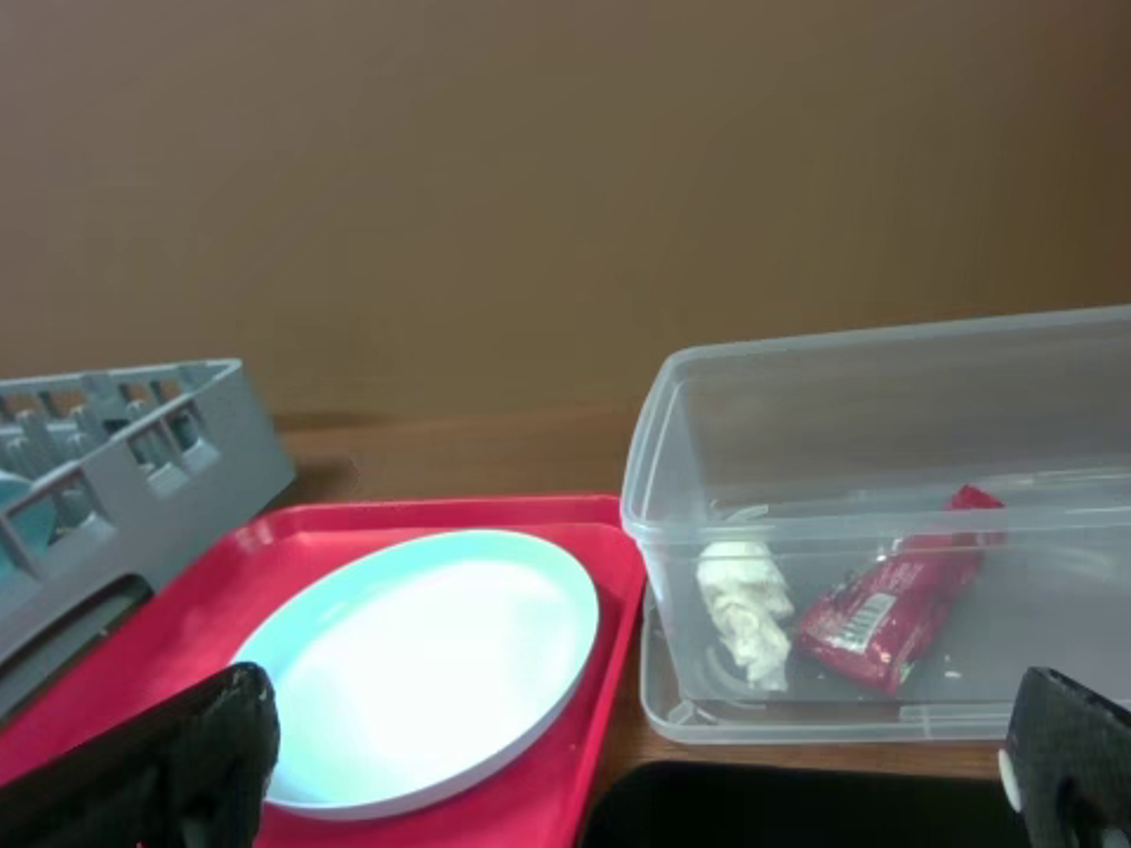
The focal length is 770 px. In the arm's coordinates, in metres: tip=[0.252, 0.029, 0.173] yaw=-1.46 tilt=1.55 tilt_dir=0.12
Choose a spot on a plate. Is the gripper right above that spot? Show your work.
Plate: at (415, 660)
Going straight down, the gripper lands: below the picture
Error right in the picture ≈ -0.145 m
Error up in the picture ≈ 0.222 m
Picture right, in the arm's axes = (cos(yaw), sin(yaw)) = (cos(-1.46), sin(-1.46)) = (0.111, -0.994)
Picture up, in the arm's axes = (-sin(yaw), cos(yaw)) = (0.994, 0.111)
Move = error right × picture right + error up × picture up = -0.145 × (0.111, -0.994) + 0.222 × (0.994, 0.111) = (0.205, 0.169) m
Goal = tip + move = (0.252, 0.029) + (0.205, 0.169) = (0.457, 0.198) m
Length of the move = √(0.205² + 0.169²) = 0.266 m
Lined up (within 0.02 m)? 0.266 ≥ 0.02, so no
